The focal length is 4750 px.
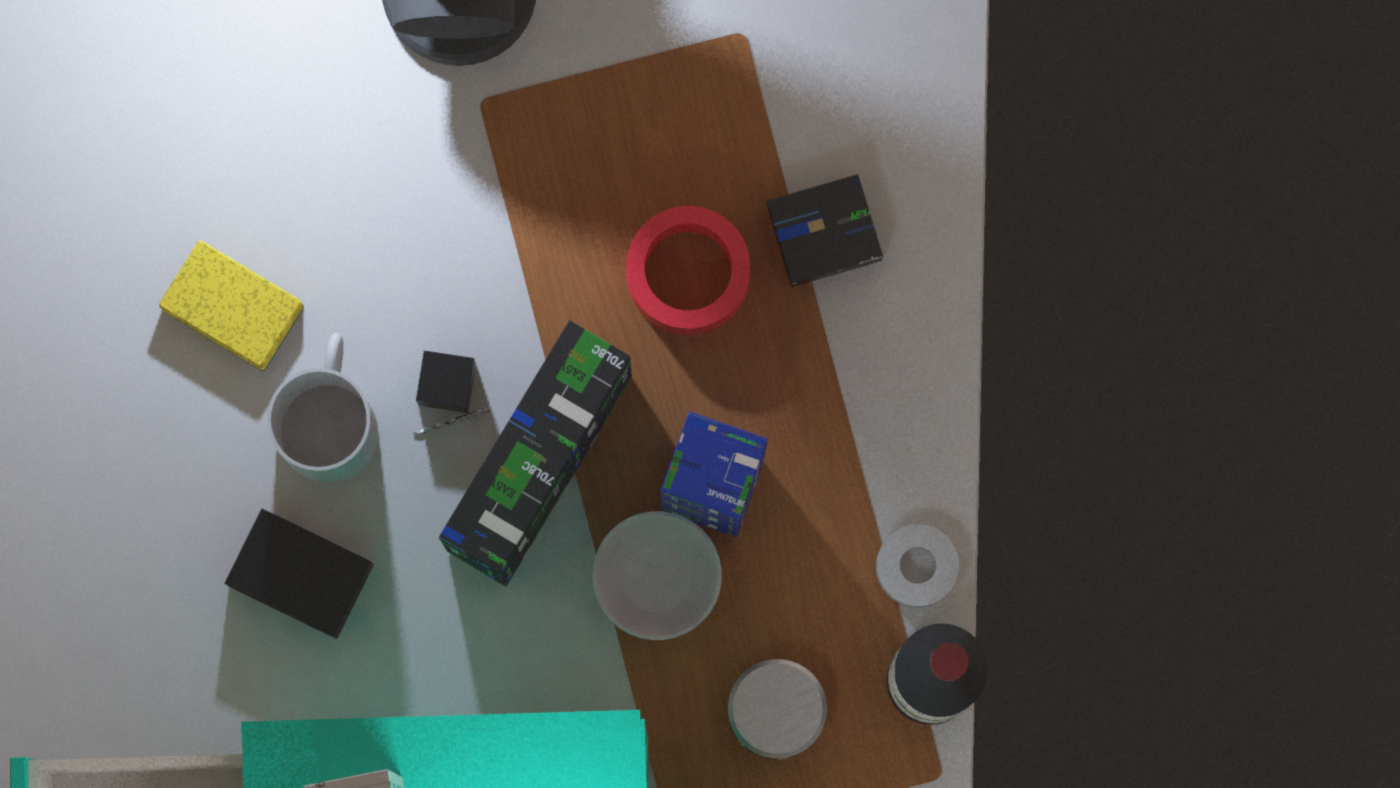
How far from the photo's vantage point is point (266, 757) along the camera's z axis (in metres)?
3.714

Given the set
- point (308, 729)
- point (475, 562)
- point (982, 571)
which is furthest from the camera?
point (982, 571)

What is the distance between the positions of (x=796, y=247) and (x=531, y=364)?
0.252 m

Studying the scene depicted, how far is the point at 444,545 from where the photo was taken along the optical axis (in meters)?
4.031

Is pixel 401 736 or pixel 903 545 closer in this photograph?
pixel 401 736

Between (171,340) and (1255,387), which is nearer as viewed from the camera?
(171,340)

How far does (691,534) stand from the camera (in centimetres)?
409.4

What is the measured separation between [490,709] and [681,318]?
376 millimetres

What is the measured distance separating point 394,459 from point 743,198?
381 mm

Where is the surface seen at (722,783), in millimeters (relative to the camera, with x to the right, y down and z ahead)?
(19, 336, 4095)

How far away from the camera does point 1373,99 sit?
4.853m

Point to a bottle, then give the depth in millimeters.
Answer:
(937, 674), 3806 millimeters

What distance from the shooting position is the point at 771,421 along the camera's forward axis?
413.0cm

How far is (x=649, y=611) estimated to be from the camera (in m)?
4.107

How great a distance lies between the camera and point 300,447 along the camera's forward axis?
412.4cm

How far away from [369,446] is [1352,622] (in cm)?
120.1

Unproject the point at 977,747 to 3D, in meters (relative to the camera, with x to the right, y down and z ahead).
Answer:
(0.279, 0.356, 4.778)

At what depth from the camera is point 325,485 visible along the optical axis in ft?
13.531
